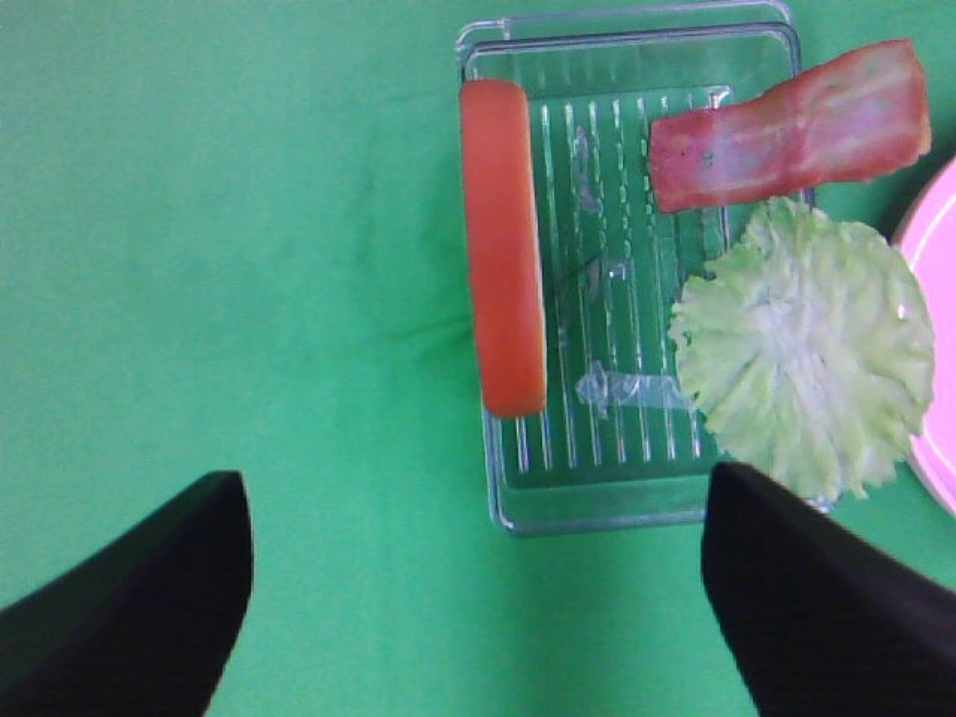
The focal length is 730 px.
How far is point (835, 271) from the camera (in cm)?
27.0
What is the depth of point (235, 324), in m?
0.33
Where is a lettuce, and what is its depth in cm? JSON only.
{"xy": [808, 351], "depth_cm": 28.9}
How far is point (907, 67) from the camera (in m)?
0.25
